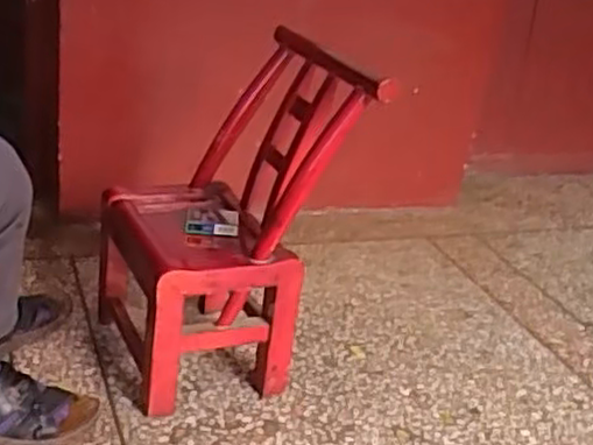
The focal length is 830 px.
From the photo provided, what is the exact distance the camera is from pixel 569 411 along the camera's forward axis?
144.8cm

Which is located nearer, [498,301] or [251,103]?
[251,103]

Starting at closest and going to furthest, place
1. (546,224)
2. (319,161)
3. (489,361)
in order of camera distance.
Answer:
(319,161) → (489,361) → (546,224)

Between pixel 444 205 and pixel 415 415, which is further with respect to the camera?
pixel 444 205

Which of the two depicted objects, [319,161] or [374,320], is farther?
[374,320]

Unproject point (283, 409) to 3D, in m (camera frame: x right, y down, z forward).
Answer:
(-0.021, 0.305, 1.358)

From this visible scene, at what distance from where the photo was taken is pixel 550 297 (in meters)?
1.814

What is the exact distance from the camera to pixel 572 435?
1.392 metres

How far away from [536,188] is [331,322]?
929mm

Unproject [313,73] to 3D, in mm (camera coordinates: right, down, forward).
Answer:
(28, -238, 1337)

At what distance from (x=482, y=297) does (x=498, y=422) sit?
430mm

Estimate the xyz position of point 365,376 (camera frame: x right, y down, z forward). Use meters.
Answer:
(0.121, 0.272, 1.470)

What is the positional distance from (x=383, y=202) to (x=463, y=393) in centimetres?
66.0

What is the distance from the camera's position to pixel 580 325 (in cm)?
170.7

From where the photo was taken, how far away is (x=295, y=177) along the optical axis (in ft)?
4.149

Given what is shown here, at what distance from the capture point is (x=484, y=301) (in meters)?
1.772

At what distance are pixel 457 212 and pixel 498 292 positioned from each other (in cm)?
36.1

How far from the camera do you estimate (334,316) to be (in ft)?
5.343

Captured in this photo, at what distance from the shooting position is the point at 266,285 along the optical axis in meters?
1.279

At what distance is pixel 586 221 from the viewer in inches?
86.17

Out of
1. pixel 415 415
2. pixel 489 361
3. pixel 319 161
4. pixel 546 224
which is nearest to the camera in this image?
pixel 319 161

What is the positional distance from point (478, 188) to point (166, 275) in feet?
4.120

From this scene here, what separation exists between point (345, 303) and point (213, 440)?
1.628 feet
